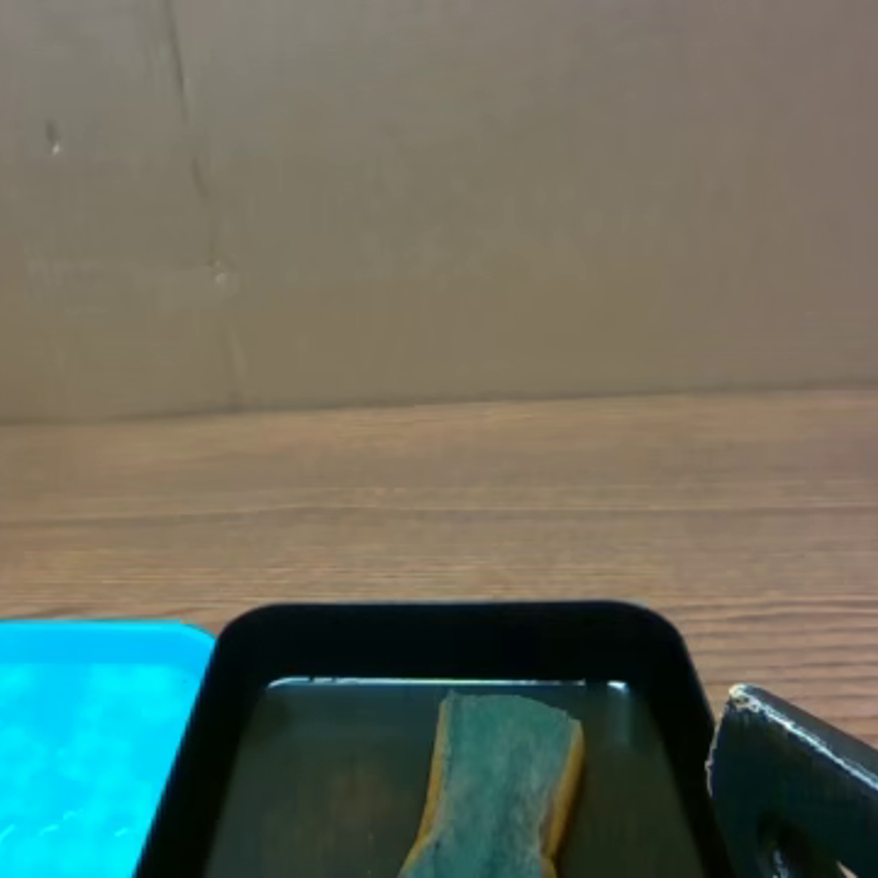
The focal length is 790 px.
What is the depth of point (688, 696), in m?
0.287
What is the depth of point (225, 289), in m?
0.609
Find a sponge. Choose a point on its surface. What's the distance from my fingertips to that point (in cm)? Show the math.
Where the fingertips would meet: at (328, 726), depth ≈ 9.5 cm
Sponge: at (508, 742), depth ≈ 28.1 cm
Forward = object depth - fingertip depth = 28.1 - 9.5 = 18.6 cm
Right of the fingertips ≈ 6.4 cm
Down from the fingertips ≈ 7.5 cm
Straight-line distance = √(forward² + right² + down²) = √(18.6² + 6.4² + 7.5²) = 21.1 cm
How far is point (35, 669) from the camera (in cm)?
38.6
